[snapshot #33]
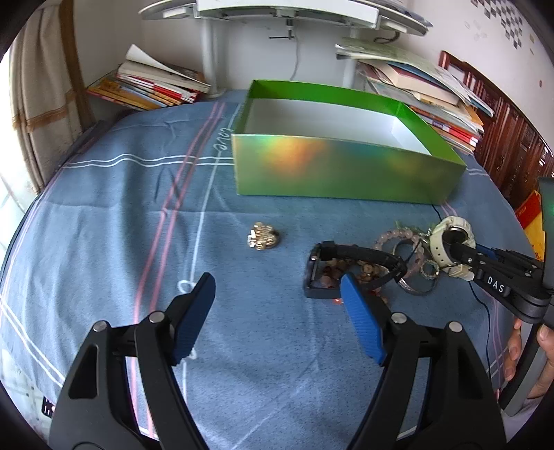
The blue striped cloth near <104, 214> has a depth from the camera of 20 centimetres.
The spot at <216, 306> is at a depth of 15 centimetres.
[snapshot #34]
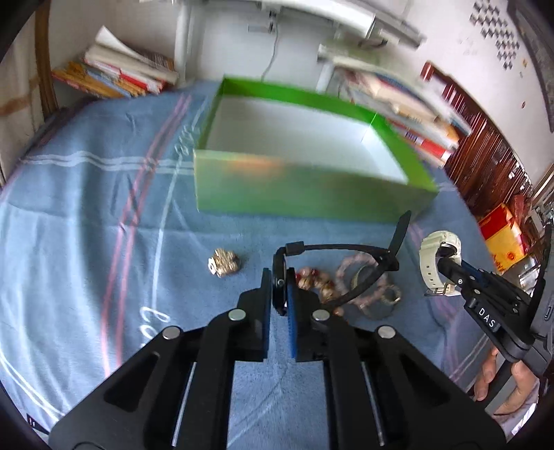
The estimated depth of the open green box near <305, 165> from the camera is 16 centimetres.
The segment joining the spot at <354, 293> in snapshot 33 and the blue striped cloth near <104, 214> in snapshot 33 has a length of 27 centimetres.
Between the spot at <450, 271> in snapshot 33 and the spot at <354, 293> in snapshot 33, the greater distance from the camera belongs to the spot at <450, 271> in snapshot 33.
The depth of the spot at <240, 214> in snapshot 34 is 21 centimetres.
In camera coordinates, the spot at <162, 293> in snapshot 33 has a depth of 15 centimetres.
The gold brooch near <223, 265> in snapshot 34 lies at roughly 16 centimetres from the camera.
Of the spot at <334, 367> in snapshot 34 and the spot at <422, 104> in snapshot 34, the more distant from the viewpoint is the spot at <422, 104> in snapshot 34.
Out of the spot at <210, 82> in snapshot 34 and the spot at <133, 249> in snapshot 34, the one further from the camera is the spot at <210, 82> in snapshot 34.
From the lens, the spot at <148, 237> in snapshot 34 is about 17 centimetres away.
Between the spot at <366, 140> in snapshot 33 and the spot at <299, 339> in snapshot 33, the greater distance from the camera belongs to the spot at <366, 140> in snapshot 33.
